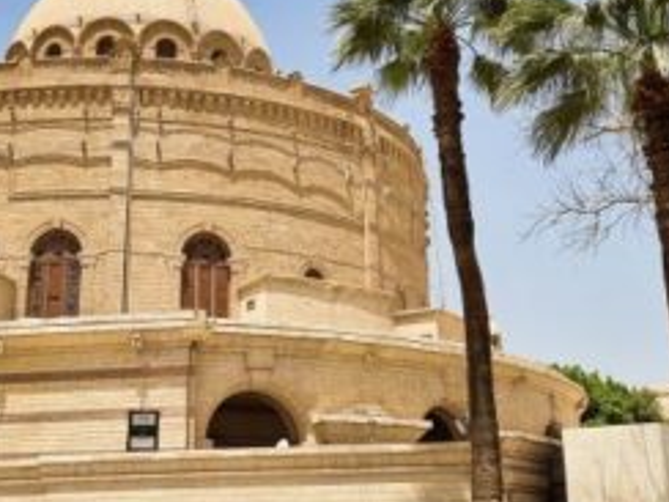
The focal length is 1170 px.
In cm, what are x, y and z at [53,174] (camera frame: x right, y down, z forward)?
(-768, -209, 3162)

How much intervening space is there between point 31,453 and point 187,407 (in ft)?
11.5

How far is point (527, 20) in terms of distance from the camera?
18.1 metres

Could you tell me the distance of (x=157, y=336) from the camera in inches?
994

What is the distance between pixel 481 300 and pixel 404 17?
4.99 metres

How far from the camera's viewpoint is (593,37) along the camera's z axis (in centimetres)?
1774

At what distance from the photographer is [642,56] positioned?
1681 cm

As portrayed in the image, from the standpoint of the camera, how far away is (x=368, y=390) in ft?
87.7

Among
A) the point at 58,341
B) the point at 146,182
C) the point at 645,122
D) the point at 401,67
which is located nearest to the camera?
the point at 645,122

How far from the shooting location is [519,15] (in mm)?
18112

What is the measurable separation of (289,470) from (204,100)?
47.4 feet

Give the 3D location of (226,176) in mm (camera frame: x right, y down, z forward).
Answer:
(-3031, -2072, 32524)

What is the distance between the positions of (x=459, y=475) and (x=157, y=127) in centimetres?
1520

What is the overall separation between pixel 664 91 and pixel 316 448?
357 inches

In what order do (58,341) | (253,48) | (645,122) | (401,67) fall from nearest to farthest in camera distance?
(645,122), (401,67), (58,341), (253,48)

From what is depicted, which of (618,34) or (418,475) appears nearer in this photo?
(618,34)

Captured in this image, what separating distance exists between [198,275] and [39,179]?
16.7 feet

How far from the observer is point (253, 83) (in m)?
33.9

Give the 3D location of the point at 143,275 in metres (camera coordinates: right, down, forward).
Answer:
(-5.02, 0.64, 30.76)

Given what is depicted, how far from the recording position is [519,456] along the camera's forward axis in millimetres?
24276

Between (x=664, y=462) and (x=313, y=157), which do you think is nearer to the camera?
(x=664, y=462)

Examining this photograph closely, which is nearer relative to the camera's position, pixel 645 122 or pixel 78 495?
pixel 645 122

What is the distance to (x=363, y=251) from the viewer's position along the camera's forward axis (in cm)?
3465
